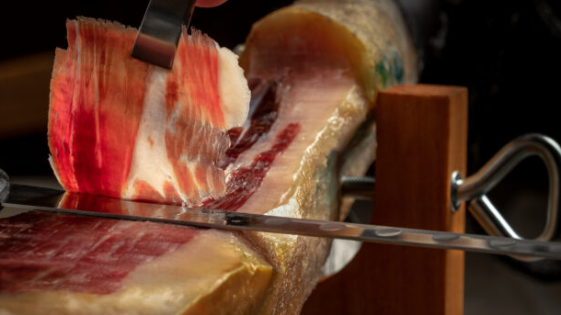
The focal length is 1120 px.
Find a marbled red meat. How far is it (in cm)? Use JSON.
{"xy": [143, 116], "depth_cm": 35.7}
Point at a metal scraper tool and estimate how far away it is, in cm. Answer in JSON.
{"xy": [166, 17], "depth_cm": 34.9}
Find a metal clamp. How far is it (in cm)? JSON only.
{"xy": [492, 178], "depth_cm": 42.5}
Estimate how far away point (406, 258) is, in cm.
42.9
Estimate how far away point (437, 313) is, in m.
0.424
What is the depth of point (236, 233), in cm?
33.3
